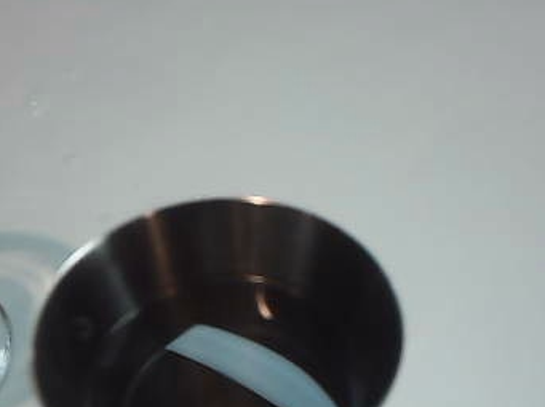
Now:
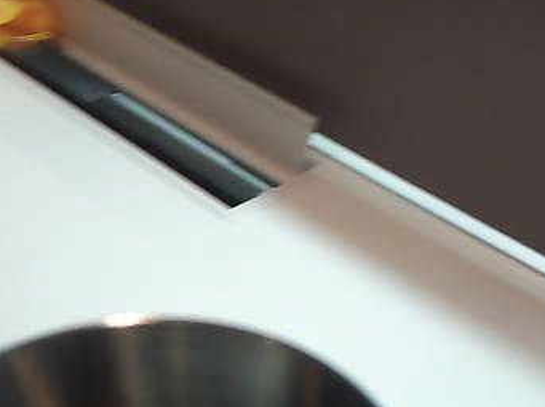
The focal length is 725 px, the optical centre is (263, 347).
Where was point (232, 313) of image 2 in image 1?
out of view
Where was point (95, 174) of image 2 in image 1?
out of view
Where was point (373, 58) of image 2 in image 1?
out of view
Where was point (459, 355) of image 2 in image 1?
out of view
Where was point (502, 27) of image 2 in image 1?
out of view
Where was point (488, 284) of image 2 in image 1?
out of view
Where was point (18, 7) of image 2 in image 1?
out of view
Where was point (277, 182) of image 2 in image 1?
out of view
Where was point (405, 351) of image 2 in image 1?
out of view
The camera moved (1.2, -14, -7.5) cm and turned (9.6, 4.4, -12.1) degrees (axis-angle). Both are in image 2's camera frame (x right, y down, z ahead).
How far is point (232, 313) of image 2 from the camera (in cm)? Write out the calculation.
Match in image 1: out of view, so can't triangulate
Depth ≈ 51.9 cm
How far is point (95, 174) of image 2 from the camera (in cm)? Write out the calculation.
Match in image 1: out of view, so can't triangulate
Depth ≈ 62.5 cm
